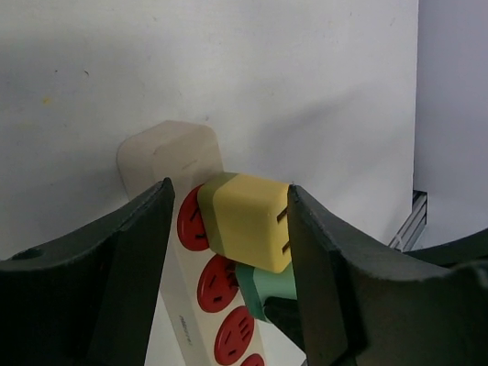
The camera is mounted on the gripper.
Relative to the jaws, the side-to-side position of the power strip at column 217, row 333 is 9 millimetres to the left.
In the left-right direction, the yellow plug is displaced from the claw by 5 millimetres to the right.
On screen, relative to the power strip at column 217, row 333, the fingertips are higher.
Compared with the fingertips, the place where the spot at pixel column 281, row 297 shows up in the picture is lower.
